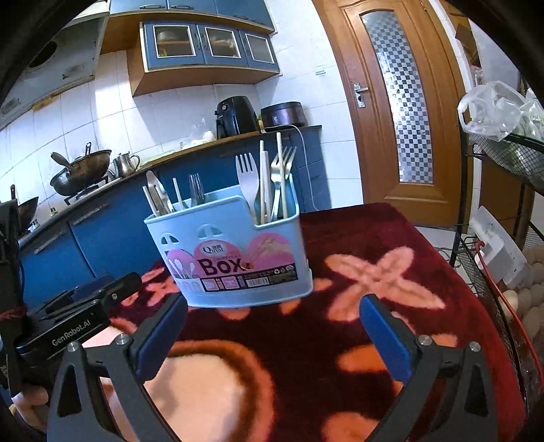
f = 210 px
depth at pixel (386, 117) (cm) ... 105.7
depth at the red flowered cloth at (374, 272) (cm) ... 25.2
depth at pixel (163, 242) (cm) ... 23.8
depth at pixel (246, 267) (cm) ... 23.4
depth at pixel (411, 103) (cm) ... 90.4
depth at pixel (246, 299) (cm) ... 25.7
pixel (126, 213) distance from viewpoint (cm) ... 59.5
